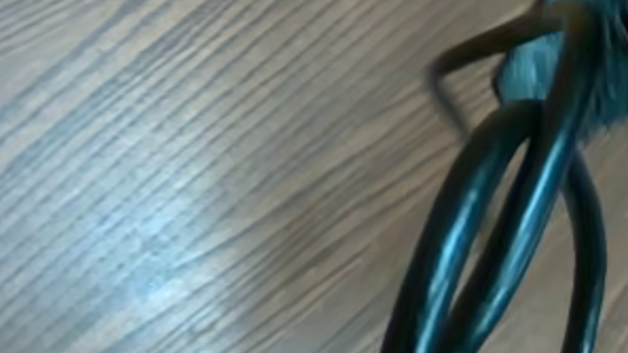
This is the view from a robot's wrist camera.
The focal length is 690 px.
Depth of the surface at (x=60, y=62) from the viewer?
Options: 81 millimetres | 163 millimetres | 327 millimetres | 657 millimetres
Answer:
327 millimetres
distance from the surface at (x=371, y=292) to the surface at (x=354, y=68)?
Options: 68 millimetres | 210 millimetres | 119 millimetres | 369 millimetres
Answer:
119 millimetres
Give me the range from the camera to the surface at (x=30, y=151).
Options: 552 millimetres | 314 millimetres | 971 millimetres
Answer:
314 millimetres
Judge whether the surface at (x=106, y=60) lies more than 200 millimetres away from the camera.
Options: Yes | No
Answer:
Yes
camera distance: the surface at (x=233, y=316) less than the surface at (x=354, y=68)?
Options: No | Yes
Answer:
Yes
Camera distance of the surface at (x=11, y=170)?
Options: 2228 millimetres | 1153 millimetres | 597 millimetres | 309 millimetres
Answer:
309 millimetres
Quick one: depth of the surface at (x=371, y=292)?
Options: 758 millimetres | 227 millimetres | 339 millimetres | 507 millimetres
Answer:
339 millimetres
